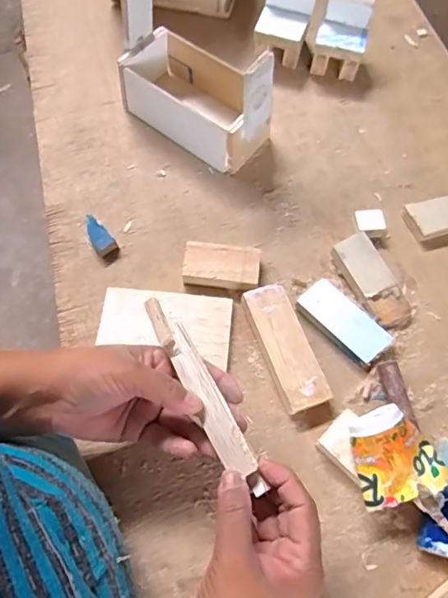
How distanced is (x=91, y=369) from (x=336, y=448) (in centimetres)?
20.9

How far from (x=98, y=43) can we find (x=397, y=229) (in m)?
0.44

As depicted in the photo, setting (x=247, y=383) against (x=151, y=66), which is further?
(x=151, y=66)

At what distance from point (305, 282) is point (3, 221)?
1.14 metres

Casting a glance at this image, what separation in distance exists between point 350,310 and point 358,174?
0.17 m

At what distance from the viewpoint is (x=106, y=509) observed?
36.5 centimetres

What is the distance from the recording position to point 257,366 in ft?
1.52

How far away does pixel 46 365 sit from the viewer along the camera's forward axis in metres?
0.35

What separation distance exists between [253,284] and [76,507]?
0.797 feet

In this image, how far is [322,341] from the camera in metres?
0.47

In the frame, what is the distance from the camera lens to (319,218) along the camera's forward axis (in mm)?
530

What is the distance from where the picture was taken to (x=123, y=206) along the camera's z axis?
0.53 metres

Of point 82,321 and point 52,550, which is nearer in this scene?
point 52,550

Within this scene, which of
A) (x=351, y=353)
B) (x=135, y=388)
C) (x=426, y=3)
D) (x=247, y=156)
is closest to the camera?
(x=135, y=388)

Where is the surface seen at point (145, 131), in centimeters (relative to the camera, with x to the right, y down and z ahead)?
(-9.0, -19.4, 56.9)

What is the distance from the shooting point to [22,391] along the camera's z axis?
0.35 meters

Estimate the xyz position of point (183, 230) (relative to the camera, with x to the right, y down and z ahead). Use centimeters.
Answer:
(-4.3, -7.2, 51.7)

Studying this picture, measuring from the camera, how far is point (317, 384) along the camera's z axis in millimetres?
438

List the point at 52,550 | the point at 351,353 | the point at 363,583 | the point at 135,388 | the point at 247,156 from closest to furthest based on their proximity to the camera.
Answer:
the point at 52,550, the point at 135,388, the point at 363,583, the point at 351,353, the point at 247,156

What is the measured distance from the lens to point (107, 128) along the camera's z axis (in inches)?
22.48

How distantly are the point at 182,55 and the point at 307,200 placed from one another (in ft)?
0.72

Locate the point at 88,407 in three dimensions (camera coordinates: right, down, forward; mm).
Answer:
(-95, 76, 352)

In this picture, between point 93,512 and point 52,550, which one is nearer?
point 52,550
